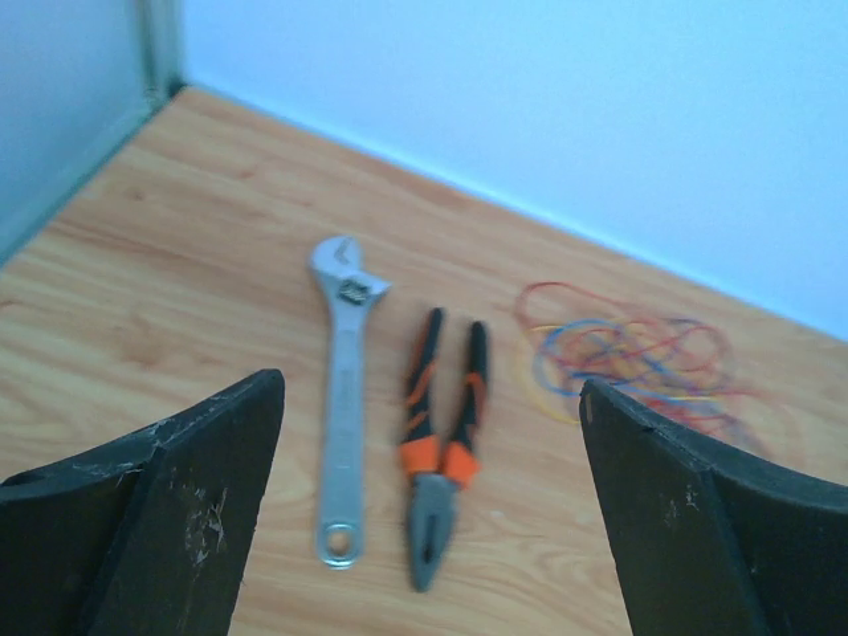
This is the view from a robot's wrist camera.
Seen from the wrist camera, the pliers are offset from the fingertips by 0.3 cm to the right.
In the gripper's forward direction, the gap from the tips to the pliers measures 5.4 cm.
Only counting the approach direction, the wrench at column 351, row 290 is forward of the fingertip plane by 19.1 cm.
